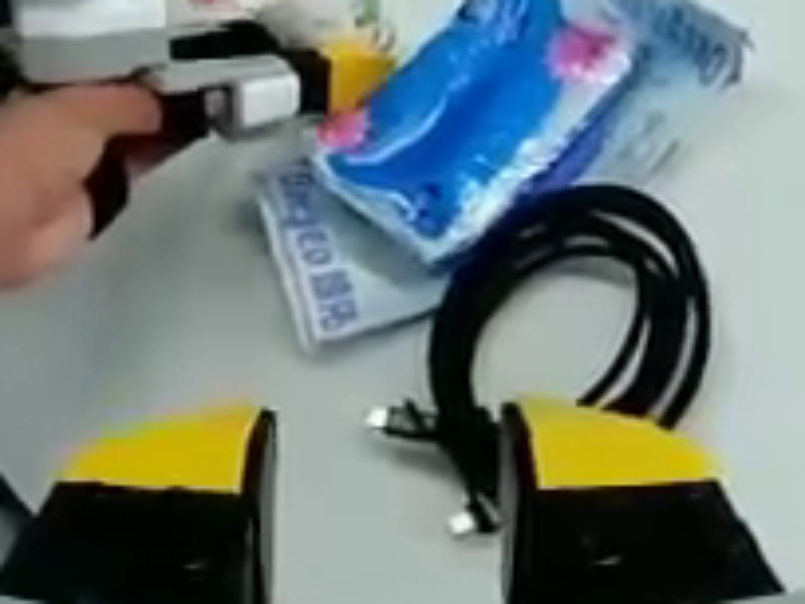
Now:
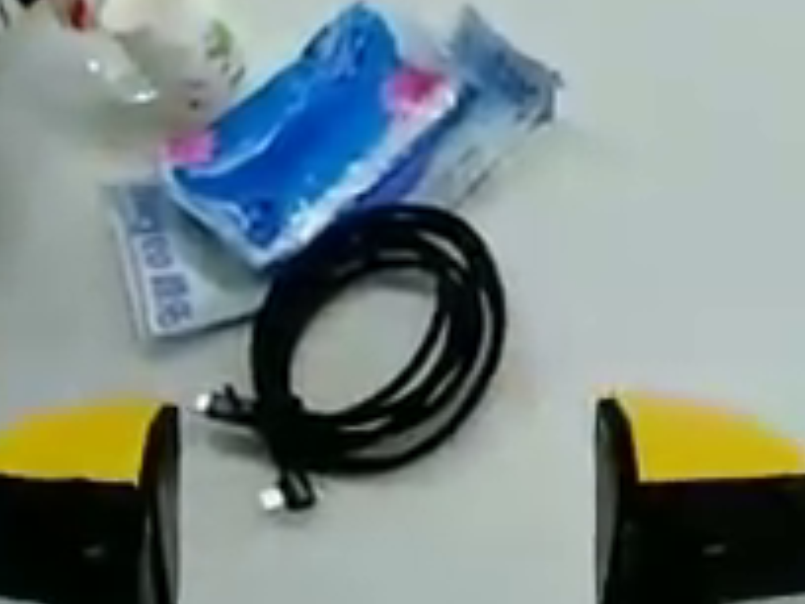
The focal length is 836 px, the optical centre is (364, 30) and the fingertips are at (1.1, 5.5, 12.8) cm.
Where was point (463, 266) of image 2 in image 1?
[664, 255]
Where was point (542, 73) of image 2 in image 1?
[727, 29]
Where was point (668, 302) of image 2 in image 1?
out of view
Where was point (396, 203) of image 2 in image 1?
[576, 183]
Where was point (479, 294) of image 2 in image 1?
[684, 287]
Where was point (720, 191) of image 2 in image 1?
out of view
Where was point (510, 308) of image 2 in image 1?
[712, 295]
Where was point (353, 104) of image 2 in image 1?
[518, 73]
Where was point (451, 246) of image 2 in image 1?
[645, 231]
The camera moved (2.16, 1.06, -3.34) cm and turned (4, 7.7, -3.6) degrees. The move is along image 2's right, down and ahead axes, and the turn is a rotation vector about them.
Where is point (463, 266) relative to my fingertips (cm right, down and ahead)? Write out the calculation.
In image 1: (664, 255)
Lens distortion: too large to triangulate
Estimated depth ≈ 29.8 cm
Right of the camera ≈ 3.7 cm
Down from the camera ≈ 8.7 cm
From the fingertips = (right, down, depth) - fingertips = (3.7, 8.7, 29.8) - (1.1, 5.5, 12.8) = (2.6, 3.2, 17.0) cm
If I closed now, would that point be between the fingertips? no
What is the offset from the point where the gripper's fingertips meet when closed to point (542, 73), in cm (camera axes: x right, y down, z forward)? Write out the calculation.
In image 1: (727, 29)
Lens distortion: too large to triangulate
Estimated depth ≈ 34.3 cm
Right of the camera = (x - centre x) · depth / focal length = (542 - 364) · 34.3 / 836 = 7.3 cm
Down from the camera = (y - centre y) · depth / focal length = (73 - 30) · 34.3 / 836 = 1.8 cm
From the fingertips = (right, down, depth) - fingertips = (7.3, 1.8, 34.3) - (1.1, 5.5, 12.8) = (6.2, -3.7, 21.5) cm
If I closed now, would that point be between the fingertips? no
